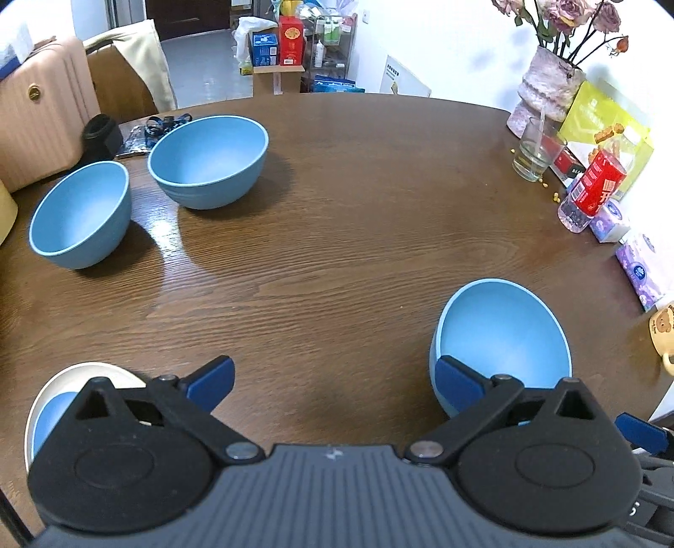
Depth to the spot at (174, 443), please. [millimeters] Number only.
55
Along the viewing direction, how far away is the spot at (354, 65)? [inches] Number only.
63.7
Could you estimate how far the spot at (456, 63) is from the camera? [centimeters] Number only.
84.0
